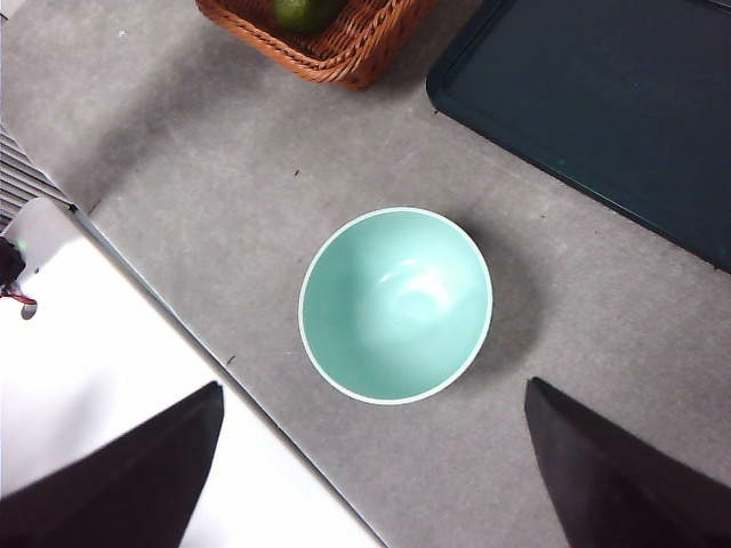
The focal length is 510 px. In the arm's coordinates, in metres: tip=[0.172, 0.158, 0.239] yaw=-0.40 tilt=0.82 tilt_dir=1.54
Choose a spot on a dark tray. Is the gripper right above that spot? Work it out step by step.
Dark tray: pixel (594, 103)
Spot straight below the gripper: (503, 445)
Gap right in the picture ≈ 0.082 m
Gap up in the picture ≈ 0.220 m
Picture right, in the arm's axes = (cos(yaw), sin(yaw)) = (cos(-0.40), sin(-0.40)) = (0.921, -0.389)
Picture up, in the arm's axes = (-sin(yaw), cos(yaw)) = (0.389, 0.921)
Move = gap right * picture right + gap up * picture up = 0.082 * (0.921, -0.389) + 0.220 * (0.389, 0.921) = (0.161, 0.171) m
Goal = tip + move = (0.172, 0.158) + (0.161, 0.171) = (0.333, 0.329) m
Distance to move = sqrt(0.161^2 + 0.171^2) = 0.235 m
Lined up (within 0.02 m)? 0.235 >= 0.02, so no
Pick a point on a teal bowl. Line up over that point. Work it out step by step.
Teal bowl: pixel (395, 304)
Spot straight below the gripper: (503, 445)
Gap right in the picture ≈ -0.063 m
Gap up in the picture ≈ 0.093 m
Picture right, in the arm's axes = (cos(yaw), sin(yaw)) = (cos(-0.40), sin(-0.40)) = (0.921, -0.389)
Picture up, in the arm's axes = (-sin(yaw), cos(yaw)) = (0.389, 0.921)
Move = gap right * picture right + gap up * picture up = -0.063 * (0.921, -0.389) + 0.093 * (0.389, 0.921) = (-0.022, 0.110) m
Goal = tip + move = (0.172, 0.158) + (-0.022, 0.110) = (0.150, 0.268) m
Distance to move = sqrt((-0.022)^2 + 0.110^2) = 0.112 m
Lined up before the move (within 0.02 m)? 0.112 >= 0.02, so no
